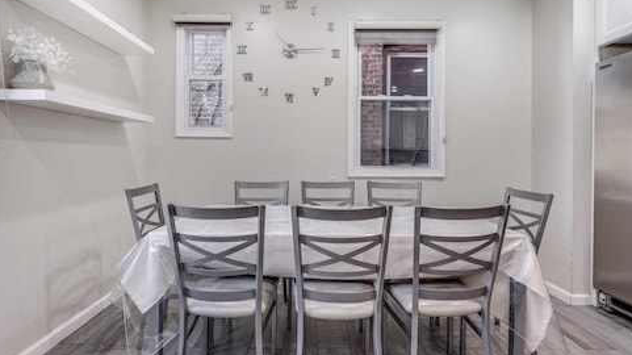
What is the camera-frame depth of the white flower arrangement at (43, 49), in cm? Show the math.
Opposite edges: (7, 42), (70, 54)
True span across the view ≈ 34.5 cm
Apparent span = sqrt((70 - 7)^2 + (54 - 42)^2) = 64 px
Focal length ≈ 350 px
Distance = focal length * true span / apparent span = 350 * 34.5 / 64 = 188.7 cm
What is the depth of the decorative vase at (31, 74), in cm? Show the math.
Opposite edges: (8, 83), (54, 84)
True span across the view ≈ 23.2 cm
Apparent span = sqrt((54 - 8)^2 + (84 - 83)^2) = 46 px
Distance = focal length * true span / apparent span = 350 * 23.2 / 46 = 176.5 cm
